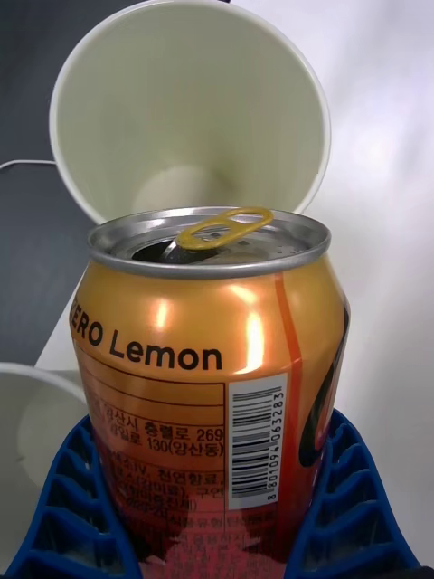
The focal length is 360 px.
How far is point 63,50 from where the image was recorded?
1.315 meters

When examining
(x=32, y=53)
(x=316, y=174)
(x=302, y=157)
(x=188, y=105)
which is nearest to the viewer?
(x=316, y=174)

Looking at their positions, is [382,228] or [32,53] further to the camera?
[32,53]

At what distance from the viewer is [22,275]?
1.191m

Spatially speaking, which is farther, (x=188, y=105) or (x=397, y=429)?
(x=397, y=429)

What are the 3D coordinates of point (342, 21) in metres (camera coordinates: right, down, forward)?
(0.199, -0.425, 0.554)

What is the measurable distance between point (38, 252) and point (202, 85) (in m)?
1.036

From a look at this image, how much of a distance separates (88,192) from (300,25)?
489 mm

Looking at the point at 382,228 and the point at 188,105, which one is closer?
the point at 188,105

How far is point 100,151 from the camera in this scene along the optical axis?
1.095ft

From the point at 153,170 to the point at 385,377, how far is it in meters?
0.427

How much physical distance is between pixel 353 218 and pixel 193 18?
346 millimetres

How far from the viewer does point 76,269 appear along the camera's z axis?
120.2 centimetres

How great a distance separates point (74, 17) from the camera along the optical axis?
133.6 centimetres

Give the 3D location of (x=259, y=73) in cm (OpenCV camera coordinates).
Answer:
(3.9, -19.6, 31.8)

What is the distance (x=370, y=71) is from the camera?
0.553 metres

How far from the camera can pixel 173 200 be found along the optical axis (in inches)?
18.33

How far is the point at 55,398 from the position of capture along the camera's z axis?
432mm

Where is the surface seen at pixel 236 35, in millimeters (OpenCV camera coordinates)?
(17, -216, 297)

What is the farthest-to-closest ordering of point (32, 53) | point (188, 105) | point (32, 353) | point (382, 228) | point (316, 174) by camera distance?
point (32, 53) > point (32, 353) > point (382, 228) > point (188, 105) > point (316, 174)

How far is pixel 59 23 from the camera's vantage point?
4.351 ft

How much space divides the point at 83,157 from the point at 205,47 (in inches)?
5.83

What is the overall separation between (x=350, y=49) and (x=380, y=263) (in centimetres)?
34.2
